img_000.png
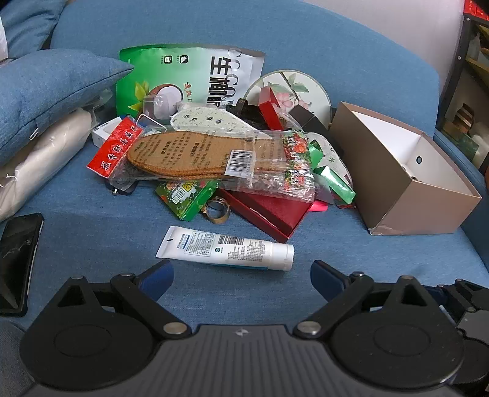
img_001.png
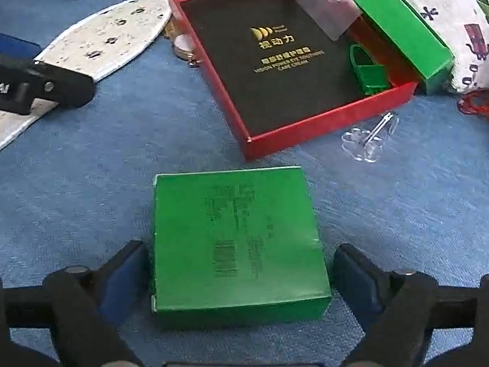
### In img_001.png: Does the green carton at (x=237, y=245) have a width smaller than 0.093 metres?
Yes

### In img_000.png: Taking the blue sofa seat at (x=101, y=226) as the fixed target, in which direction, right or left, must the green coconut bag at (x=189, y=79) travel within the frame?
Left

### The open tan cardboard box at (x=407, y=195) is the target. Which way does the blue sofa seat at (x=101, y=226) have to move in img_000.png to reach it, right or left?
Right

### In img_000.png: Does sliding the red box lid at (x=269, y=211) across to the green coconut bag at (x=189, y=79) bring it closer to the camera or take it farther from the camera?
Farther

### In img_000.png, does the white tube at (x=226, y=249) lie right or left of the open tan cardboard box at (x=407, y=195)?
Left

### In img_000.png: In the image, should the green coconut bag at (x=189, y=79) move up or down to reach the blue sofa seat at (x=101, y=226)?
Down

